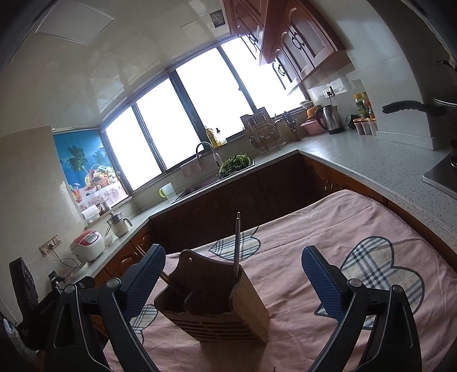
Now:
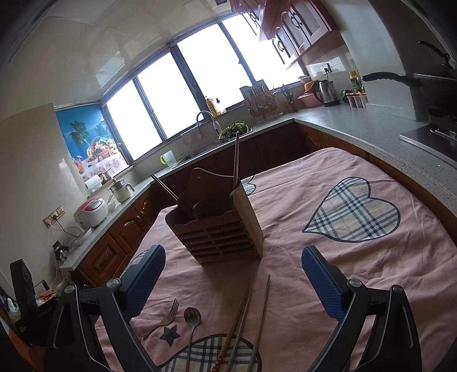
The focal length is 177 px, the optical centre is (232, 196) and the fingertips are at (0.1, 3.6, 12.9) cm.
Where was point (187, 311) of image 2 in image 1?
out of view
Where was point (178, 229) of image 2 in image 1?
[170, 315]
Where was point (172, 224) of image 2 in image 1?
[162, 309]
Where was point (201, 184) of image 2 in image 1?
[194, 267]
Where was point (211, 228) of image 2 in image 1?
[207, 322]
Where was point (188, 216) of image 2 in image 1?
[181, 300]
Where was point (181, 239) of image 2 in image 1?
[174, 322]
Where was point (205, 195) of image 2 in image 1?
[200, 280]
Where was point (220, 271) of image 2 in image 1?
[219, 352]
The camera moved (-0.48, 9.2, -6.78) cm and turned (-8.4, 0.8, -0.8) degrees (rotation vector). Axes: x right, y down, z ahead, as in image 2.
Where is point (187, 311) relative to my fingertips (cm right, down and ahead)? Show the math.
In image 1: out of view, so can't triangulate
Depth ≈ 24.0 cm
Right of the camera ≈ -7.4 cm
Down from the camera ≈ 18.9 cm
Offset = (right, down, depth) - fingertips = (-7.4, 18.9, 24.0) - (0.1, 3.6, 12.9) = (-7.5, 15.3, 11.1) cm
If I closed now, would that point be between the fingertips? no
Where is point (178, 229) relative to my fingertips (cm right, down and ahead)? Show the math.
In image 1: (170, 315)
Lens distortion: too large to triangulate
Depth ≈ 31.0 cm
Right of the camera ≈ -9.9 cm
Down from the camera ≈ 6.0 cm
Offset = (right, down, depth) - fingertips = (-9.9, 6.0, 31.0) - (0.1, 3.6, 12.9) = (-10.0, 2.4, 18.1) cm
If I closed now, would that point be between the fingertips? no
